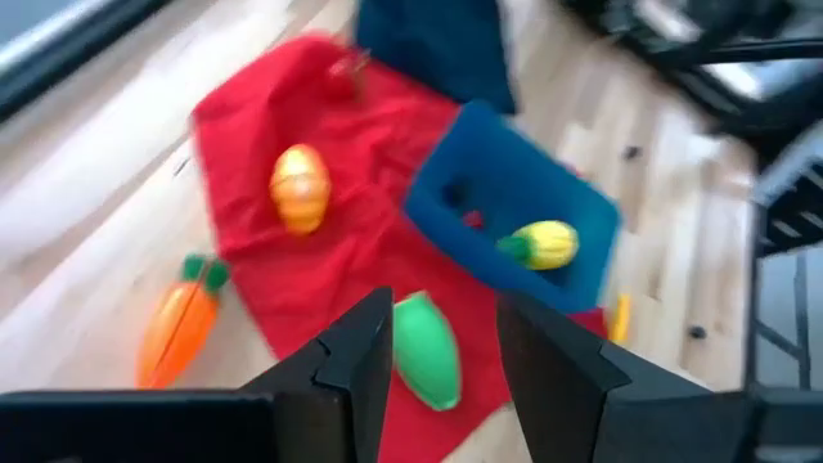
Input: If I flick the orange carrot sideways toward whichever left-or-right border of the image is closest, does it go left or right?
Output: Left.
Input: Scanning the photo from top to bottom, do you reach the yellow-orange fruit at (298, 187) after the orange carrot?
Output: No.
Input: If the orange carrot started tipping sideways toward the yellow-orange fruit at (298, 187), which side of the orange carrot, right or left as the camera sees it, would need a brace?
Output: Right.
Input: If grasping right here misses the yellow-orange fruit at (298, 187), should the retry be further to the right or left in the camera view?
Output: Left.
